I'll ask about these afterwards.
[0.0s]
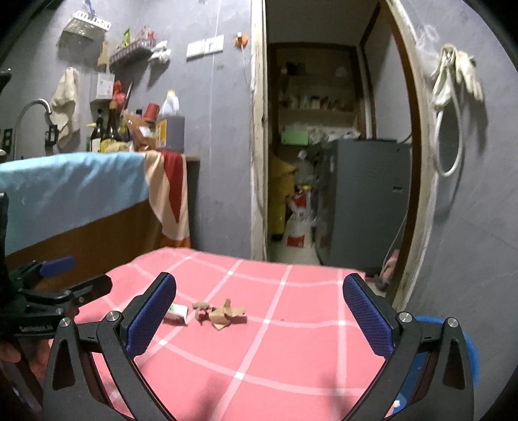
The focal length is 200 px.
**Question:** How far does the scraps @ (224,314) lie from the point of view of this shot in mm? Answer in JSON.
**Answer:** {"answer_mm": 240}

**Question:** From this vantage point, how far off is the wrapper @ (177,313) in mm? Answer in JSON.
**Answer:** {"answer_mm": 248}

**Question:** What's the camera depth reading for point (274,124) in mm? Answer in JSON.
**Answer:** {"answer_mm": 1795}

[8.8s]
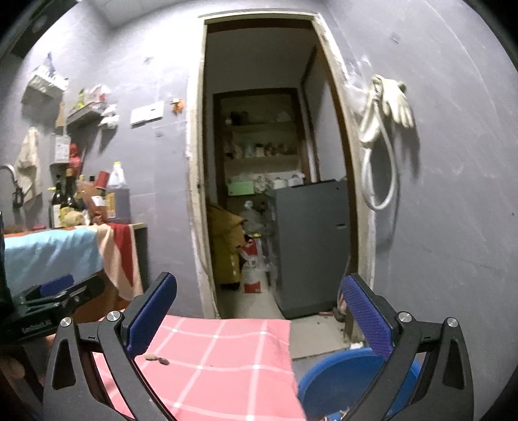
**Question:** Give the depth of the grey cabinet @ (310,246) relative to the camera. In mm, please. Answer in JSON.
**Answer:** {"answer_mm": 1137}

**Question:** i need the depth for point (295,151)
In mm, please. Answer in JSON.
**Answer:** {"answer_mm": 2020}

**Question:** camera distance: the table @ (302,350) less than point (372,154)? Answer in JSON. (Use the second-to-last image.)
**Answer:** {"answer": true}

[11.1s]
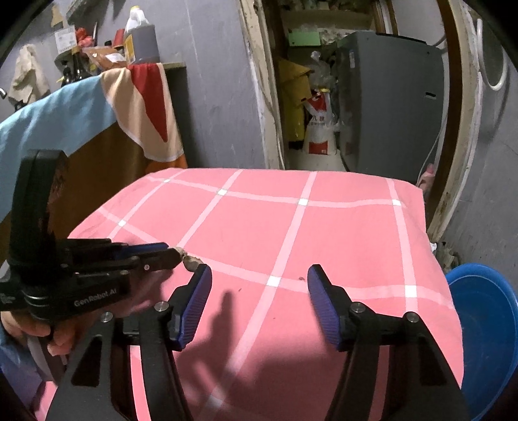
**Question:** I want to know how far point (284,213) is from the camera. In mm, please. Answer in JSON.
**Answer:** {"answer_mm": 211}

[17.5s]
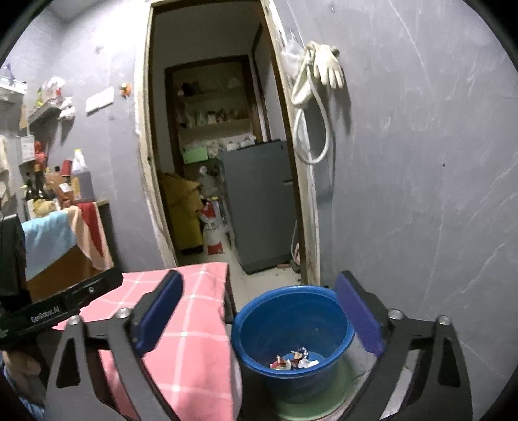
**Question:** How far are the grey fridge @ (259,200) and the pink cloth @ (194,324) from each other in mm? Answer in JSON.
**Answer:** {"answer_mm": 1016}

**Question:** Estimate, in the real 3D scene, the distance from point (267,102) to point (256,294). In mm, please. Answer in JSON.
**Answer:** {"answer_mm": 1661}

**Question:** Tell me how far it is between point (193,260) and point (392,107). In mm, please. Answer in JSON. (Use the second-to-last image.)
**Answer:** {"answer_mm": 982}

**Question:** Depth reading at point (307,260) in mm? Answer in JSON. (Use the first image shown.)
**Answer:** {"answer_mm": 1444}

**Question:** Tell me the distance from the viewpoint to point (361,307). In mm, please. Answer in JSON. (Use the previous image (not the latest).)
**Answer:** {"answer_mm": 71}

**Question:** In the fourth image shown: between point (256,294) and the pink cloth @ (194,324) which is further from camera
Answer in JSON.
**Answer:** {"answer": "point (256,294)"}

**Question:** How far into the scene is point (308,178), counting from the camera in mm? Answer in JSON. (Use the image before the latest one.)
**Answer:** {"answer_mm": 256}

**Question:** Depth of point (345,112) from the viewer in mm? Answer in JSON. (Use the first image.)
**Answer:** {"answer_mm": 1644}

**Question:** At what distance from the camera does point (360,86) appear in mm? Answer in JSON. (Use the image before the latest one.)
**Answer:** {"answer_mm": 644}

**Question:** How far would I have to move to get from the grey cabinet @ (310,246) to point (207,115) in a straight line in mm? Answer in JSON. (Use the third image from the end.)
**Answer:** {"answer_mm": 1754}

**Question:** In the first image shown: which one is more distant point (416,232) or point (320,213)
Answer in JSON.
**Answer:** {"answer": "point (320,213)"}

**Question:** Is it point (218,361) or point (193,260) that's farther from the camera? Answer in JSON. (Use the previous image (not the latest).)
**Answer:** {"answer": "point (193,260)"}

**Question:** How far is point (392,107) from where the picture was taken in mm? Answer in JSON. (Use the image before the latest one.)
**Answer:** {"answer_mm": 652}

